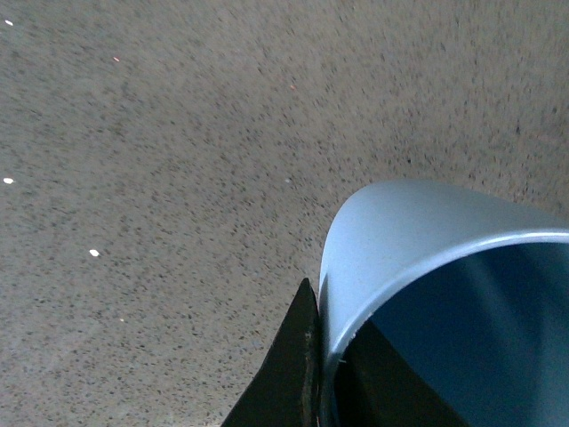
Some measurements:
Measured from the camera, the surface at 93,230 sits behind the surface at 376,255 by 0.176 metres.
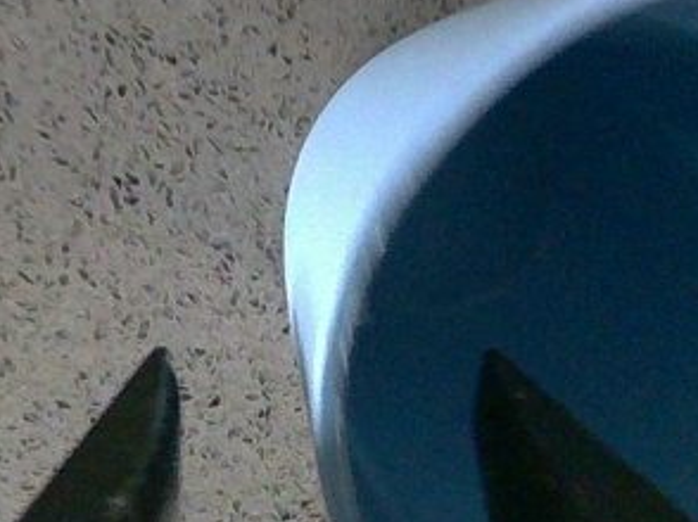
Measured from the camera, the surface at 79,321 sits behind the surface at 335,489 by 0.098 metres.
